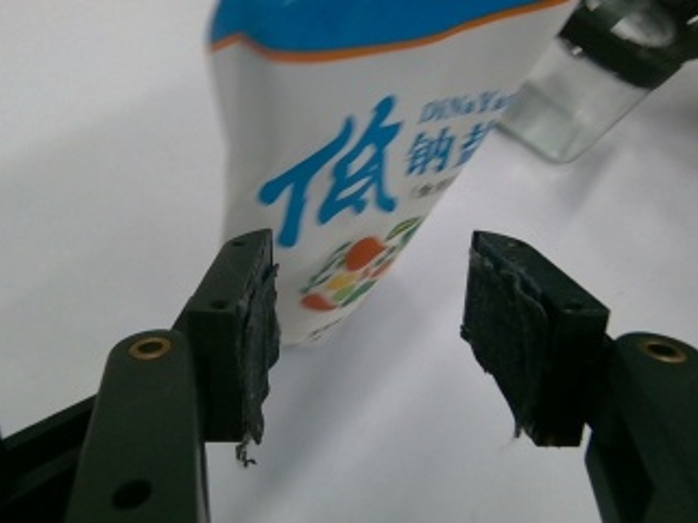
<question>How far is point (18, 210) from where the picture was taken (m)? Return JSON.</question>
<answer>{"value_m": 0.188}</answer>
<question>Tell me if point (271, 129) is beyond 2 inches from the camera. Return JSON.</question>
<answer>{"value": true}</answer>
